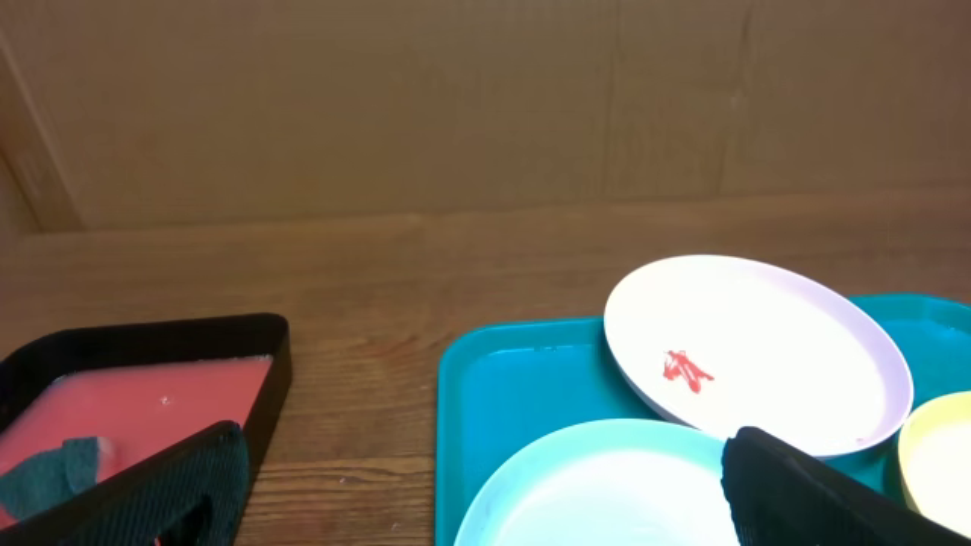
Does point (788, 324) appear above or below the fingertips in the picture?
above
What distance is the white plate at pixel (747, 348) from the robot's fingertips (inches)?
12.5
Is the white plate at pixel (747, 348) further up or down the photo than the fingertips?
up
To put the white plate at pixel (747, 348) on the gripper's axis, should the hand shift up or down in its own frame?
down
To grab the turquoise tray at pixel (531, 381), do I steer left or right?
right
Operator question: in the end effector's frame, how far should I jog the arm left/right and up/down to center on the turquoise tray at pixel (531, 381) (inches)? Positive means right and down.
1.2, 5.8
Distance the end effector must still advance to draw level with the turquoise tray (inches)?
8.1
